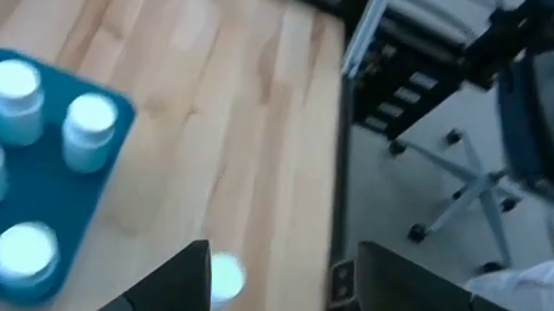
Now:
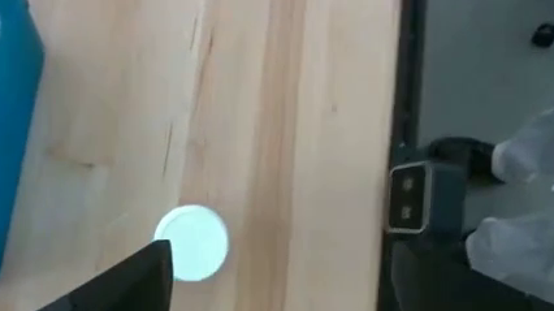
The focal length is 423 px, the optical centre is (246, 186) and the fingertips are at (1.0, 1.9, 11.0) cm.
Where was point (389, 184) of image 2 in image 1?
[330, 276]
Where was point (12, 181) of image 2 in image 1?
[80, 233]
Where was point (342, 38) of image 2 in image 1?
[301, 185]
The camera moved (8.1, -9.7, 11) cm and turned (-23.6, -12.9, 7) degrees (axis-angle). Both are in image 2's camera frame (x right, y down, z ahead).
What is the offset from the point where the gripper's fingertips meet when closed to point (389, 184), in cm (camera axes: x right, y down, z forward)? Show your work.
Match in image 1: (330, 276)
Lens distortion: small
With the camera's turn undone = (330, 276) rotated by (23.6, 12.9, -7) degrees = (437, 81)
Disparity in y = 81 − 184 = -103 px
Pixels from centre = 81 − 186 = -105 px
Depth = (focal length × move down − pixels from centre × move ahead) / disparity = (423 × (-9.7) − (-105) × 11) / (-103) = (-4103.1 − (-1155)) / (-103) = -2948.1 / (-103) = 28.6 cm
Right of the camera = (x − centre x) × depth / focal length = (389 − 246) × 28.6 / 423 = 9.7 cm
Down from the camera = (y − centre y) × depth / focal length = (184 − 186) × 28.6 / 423 = -0.1 cm
Offset = (right, down, depth) − fingertips = (9.7, -0.1, 28.6) − (1.0, 1.9, 11.0) = (8.7, -2.0, 17.6) cm
Between the fingers? no
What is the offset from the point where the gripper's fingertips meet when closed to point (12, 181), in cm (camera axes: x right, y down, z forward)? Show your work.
Match in image 1: (80, 233)
Lens distortion: small
With the camera's turn undone = (80, 233) rotated by (23.6, 12.9, -7) degrees = (176, 71)
Disparity in x = 176 − 12 = 164 px
Pixels from centre = 176 − 246 = -70 px
Depth = (focal length × move right − pixels from centre × move ahead) / disparity = (423 × 8.1 − (-70) × 11) / 164 = (3426.3 − (-770)) / 164 = 4196.3 / 164 = 25.6 cm
Right of the camera = (x − centre x) × depth / focal length = (12 − 246) × 25.6 / 423 = -14.2 cm
Down from the camera = (y − centre y) × depth / focal length = (181 − 186) × 25.6 / 423 = -0.3 cm
Offset = (right, down, depth) − fingertips = (-14.2, -0.3, 25.6) − (1.0, 1.9, 11.0) = (-15.2, -2.2, 14.6) cm
Between the fingers? no
